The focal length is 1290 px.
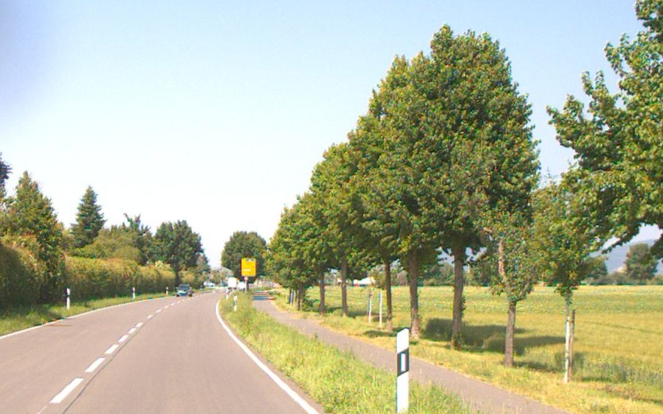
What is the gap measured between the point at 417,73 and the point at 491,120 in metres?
3.18

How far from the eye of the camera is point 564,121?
25.6 metres

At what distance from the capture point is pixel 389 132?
54.2m

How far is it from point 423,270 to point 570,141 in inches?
1191

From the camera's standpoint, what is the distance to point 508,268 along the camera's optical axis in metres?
40.8

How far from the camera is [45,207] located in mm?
67434

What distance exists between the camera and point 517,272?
129ft

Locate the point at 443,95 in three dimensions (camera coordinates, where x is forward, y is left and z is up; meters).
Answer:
(47.54, -3.99, 3.82)

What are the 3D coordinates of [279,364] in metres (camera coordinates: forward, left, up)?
(24.88, 1.00, -2.89)

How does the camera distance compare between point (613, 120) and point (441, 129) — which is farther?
point (441, 129)

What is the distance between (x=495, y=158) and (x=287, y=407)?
1205 inches

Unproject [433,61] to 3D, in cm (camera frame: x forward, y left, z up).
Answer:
(4763, -361, 499)

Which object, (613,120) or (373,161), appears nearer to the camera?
(613,120)

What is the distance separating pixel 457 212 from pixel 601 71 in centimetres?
2028

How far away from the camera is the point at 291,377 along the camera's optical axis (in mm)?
21885

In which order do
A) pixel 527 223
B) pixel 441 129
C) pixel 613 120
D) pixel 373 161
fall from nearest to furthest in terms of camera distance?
pixel 613 120 < pixel 527 223 < pixel 441 129 < pixel 373 161

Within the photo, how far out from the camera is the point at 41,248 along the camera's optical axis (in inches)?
2648

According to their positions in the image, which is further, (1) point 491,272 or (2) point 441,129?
(2) point 441,129

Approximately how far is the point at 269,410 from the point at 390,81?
1630 inches

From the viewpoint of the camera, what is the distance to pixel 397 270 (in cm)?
6242

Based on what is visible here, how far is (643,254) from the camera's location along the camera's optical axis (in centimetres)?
2650

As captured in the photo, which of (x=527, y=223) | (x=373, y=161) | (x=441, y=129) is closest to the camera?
(x=527, y=223)

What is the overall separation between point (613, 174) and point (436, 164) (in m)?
22.5
